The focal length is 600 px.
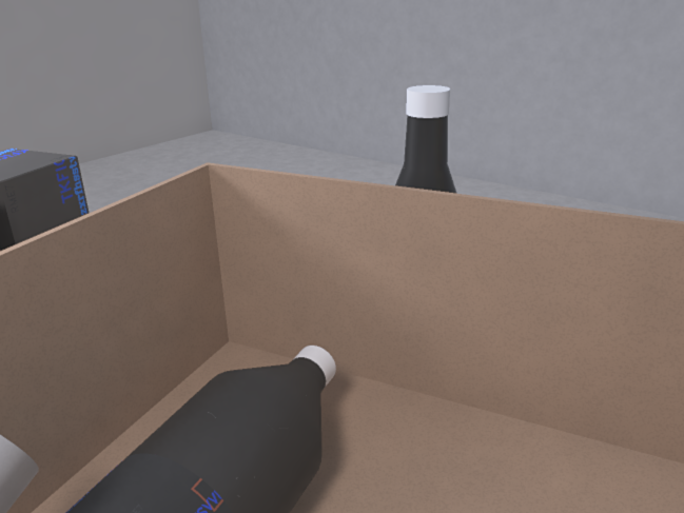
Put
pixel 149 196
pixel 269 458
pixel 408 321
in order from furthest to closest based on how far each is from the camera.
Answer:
pixel 408 321
pixel 149 196
pixel 269 458

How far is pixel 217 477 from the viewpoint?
29.3 cm

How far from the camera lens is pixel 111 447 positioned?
428 millimetres

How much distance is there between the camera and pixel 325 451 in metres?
0.421

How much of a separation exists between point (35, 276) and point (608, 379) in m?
0.368

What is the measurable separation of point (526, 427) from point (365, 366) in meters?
0.131

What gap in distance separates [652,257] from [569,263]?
47mm

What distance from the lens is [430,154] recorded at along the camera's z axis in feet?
1.395

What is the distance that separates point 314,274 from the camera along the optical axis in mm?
477

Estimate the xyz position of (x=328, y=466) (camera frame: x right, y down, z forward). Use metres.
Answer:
(-0.009, 0.142, 0.408)

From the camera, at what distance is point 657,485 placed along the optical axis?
0.388 meters

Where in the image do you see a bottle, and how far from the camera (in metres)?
(202,477), 0.290 metres

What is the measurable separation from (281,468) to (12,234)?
0.809 ft

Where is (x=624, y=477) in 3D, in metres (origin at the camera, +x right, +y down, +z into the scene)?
(0.184, 0.144, 0.394)

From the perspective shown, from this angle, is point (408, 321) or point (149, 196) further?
point (408, 321)

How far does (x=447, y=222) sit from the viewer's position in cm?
41.0

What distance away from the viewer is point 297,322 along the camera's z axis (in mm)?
505

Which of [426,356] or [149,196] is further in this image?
[426,356]
